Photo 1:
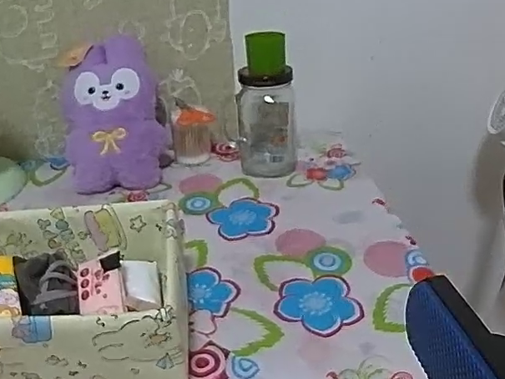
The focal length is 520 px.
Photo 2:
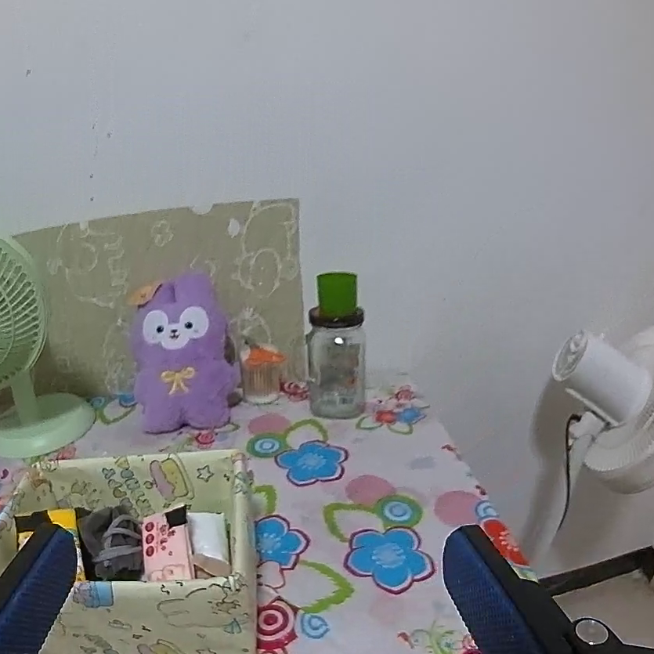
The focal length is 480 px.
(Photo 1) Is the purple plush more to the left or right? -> Left
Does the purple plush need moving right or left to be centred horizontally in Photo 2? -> Right
